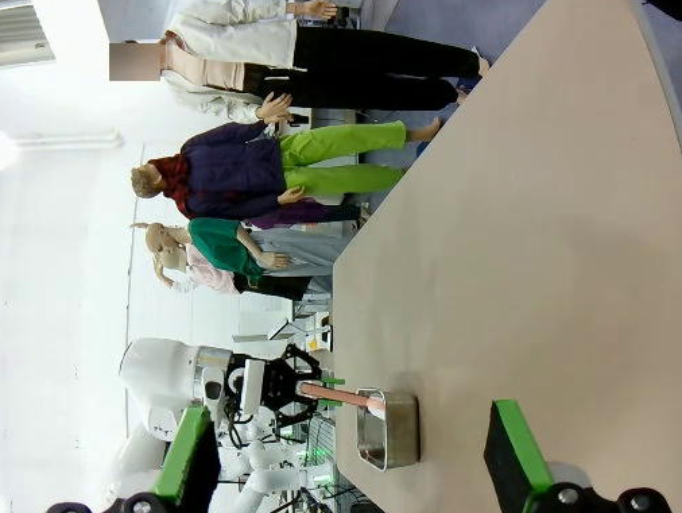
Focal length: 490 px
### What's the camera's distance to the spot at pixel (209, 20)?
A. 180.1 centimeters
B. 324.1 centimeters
A.

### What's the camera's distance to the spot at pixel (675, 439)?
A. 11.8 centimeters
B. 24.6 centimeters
B.

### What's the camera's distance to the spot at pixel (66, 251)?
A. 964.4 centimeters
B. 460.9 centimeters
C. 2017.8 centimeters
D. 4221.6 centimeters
B.

